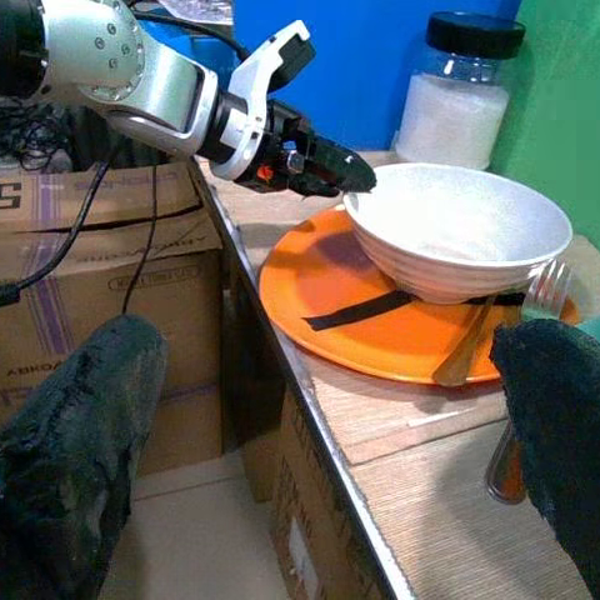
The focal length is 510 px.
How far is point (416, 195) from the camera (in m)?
0.419
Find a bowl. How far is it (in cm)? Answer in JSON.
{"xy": [459, 234], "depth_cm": 41.5}
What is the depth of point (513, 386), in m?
0.095
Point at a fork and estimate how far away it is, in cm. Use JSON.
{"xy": [544, 300], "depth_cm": 34.0}
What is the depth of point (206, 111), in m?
0.315
